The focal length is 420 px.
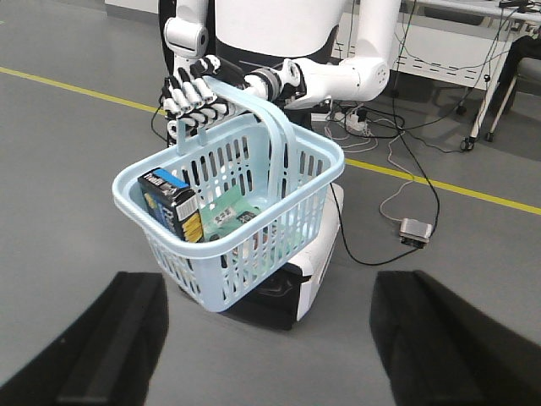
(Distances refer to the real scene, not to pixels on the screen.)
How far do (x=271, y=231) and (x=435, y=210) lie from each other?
5.010 ft

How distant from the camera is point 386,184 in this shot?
6.846 ft

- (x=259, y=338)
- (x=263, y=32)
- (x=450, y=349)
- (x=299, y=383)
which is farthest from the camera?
(x=259, y=338)

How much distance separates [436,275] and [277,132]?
49.87 inches

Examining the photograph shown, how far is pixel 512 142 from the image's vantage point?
258.5cm

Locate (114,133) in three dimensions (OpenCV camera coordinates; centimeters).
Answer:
(-81.9, -29.5, 219.9)

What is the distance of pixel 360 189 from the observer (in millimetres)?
2034

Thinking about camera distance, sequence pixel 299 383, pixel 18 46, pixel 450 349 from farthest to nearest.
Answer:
pixel 18 46, pixel 299 383, pixel 450 349

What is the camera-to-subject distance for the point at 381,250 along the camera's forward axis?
1.68 meters

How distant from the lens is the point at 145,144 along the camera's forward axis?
2145 millimetres

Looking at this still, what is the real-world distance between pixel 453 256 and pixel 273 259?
125.3 cm

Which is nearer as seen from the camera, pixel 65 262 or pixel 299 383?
pixel 299 383

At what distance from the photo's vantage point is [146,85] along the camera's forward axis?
107.16 inches

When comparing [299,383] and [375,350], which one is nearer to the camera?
[299,383]

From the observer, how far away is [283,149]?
0.61 m

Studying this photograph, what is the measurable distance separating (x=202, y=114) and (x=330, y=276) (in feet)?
3.57

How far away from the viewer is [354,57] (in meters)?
0.92

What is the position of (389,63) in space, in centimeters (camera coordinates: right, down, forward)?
(26.5, -28.0, 93.3)

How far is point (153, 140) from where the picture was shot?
7.134ft

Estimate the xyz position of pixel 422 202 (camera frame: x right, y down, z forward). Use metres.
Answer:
(0.722, 0.063, 1.989)

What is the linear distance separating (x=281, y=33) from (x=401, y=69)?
69.12 inches

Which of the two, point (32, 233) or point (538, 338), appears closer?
point (538, 338)

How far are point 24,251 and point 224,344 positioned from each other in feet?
2.63
